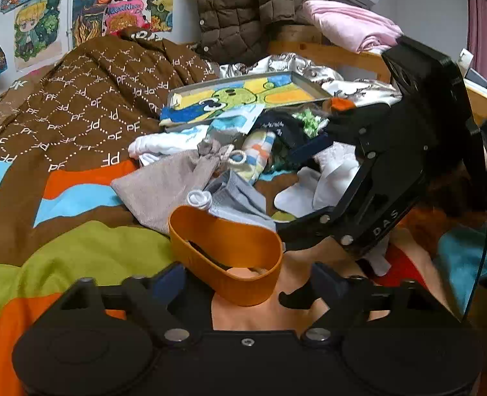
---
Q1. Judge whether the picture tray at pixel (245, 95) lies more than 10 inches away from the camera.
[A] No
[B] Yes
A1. B

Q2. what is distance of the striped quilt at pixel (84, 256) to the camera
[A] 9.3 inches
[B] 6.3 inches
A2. B

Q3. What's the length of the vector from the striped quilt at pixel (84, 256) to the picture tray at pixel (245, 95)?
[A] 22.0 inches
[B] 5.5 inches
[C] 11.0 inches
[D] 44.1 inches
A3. A

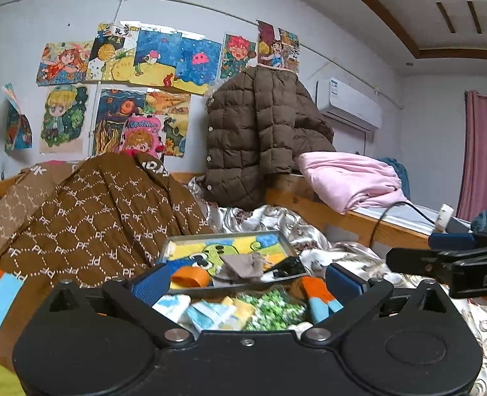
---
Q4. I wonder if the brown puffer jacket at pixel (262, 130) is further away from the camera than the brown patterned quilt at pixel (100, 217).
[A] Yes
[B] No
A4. A

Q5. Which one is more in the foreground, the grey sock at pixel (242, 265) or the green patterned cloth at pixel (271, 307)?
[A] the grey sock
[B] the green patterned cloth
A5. B

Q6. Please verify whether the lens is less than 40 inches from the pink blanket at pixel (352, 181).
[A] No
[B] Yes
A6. B

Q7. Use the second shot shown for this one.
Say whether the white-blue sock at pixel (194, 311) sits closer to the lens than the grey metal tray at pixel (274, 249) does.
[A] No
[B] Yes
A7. B

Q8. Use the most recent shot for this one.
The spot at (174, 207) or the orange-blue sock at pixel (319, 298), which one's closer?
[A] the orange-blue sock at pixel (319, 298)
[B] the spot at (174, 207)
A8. A

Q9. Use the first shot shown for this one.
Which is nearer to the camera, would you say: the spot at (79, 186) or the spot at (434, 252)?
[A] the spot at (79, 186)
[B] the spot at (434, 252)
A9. B

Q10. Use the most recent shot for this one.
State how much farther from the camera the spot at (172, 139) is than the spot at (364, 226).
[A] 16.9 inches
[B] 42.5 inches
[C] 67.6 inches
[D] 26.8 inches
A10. D

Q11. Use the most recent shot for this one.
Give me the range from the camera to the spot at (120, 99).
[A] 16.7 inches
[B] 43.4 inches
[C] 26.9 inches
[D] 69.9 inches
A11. B

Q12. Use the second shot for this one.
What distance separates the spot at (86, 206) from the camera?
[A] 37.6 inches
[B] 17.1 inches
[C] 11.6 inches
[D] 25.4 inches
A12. D

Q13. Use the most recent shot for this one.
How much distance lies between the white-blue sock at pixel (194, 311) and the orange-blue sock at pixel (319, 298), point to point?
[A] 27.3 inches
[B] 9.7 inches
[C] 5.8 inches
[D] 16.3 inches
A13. B

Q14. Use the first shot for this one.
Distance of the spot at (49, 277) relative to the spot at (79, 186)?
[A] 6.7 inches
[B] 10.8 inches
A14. A

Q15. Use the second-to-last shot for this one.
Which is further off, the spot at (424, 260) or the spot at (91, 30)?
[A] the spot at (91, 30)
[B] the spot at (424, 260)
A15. A

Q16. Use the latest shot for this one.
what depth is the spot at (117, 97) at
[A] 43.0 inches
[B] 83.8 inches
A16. A

